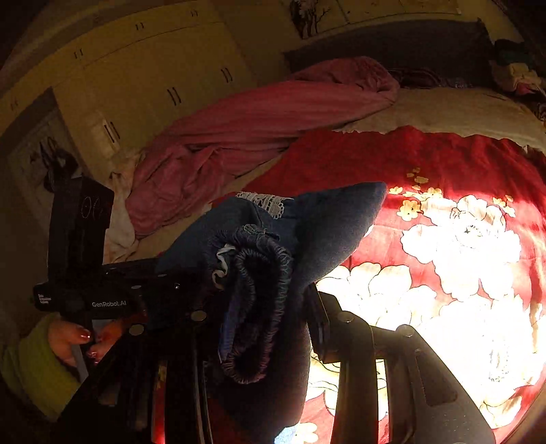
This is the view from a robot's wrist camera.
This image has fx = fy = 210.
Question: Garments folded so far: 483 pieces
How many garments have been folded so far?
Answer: 483 pieces have been folded so far.

Question: What distance is the surface at x=227, y=52 from the camera at? Measure in cm.
Answer: Around 204.0 centimeters.

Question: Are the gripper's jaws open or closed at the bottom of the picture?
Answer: Open

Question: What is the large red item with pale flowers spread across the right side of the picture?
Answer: A floral bedspread or blanket

Question: Tell me the distance between the camera and the surface at x=285, y=280. Measure in cm.
Answer: Around 10.8 centimeters.

Question: How far from the camera would you say the point near x=253, y=307 is? Measure in cm.
Answer: Around 10.8 centimeters.

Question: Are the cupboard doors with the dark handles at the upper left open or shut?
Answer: Shut

Question: How far does the surface at x=104, y=257 sit from the surface at x=227, y=52? Measure in cm.
Answer: Around 282.5 centimeters.

